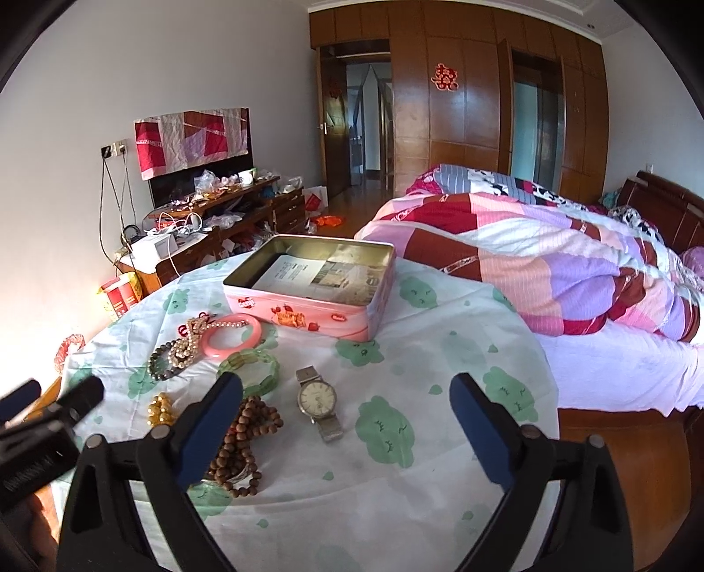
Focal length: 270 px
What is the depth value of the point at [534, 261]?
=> Close to 49.1 cm.
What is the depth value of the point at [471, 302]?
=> Close to 31.8 cm.
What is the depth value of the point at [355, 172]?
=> Close to 395.1 cm.
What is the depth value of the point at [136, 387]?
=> Close to 22.9 cm.
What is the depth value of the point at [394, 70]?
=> Close to 213.4 cm.
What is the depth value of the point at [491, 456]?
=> Close to 6.3 cm.
